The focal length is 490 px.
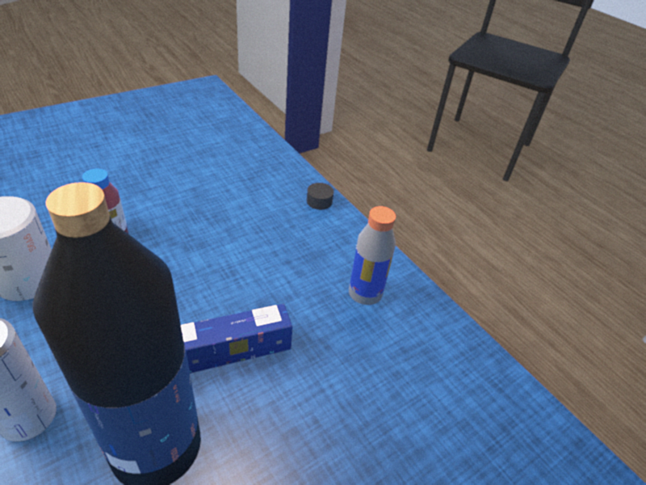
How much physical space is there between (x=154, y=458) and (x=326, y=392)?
0.646 ft

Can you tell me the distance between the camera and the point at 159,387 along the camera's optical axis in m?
0.361

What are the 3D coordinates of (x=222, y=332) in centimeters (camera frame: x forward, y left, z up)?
(53.9, 11.0, -9.9)

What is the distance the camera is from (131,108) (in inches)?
37.69

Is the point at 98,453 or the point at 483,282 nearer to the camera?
the point at 98,453

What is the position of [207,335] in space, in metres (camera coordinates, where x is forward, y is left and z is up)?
(0.534, 0.125, -0.102)

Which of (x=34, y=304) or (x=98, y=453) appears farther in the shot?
(x=98, y=453)

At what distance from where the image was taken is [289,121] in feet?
6.905

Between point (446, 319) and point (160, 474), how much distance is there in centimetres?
38.0

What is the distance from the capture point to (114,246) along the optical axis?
0.295 m

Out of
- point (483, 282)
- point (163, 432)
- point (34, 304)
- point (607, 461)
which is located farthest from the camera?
point (483, 282)

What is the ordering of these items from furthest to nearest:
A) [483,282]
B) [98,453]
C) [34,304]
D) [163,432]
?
[483,282]
[98,453]
[163,432]
[34,304]

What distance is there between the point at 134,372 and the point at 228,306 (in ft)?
0.957

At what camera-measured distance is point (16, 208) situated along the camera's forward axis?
561mm

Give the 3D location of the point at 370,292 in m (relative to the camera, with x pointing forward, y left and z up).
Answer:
(0.628, -0.060, -0.064)

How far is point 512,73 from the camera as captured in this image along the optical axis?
1.986 m

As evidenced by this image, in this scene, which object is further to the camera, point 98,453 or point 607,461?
point 607,461

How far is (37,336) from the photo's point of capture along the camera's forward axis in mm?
568

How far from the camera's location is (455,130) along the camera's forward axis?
2.542 m

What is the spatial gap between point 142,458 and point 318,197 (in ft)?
1.502

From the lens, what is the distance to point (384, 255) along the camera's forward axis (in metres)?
0.584

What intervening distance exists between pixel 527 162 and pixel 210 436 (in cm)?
225.0

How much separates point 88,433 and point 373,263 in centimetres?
35.4
